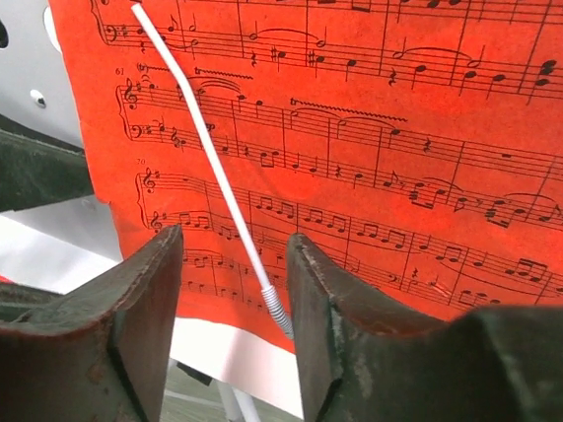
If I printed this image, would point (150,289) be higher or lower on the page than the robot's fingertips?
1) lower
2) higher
1) lower
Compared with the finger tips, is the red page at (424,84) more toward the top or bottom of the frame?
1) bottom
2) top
2) top
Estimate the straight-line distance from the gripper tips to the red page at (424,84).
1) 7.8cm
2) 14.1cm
1) 7.8cm
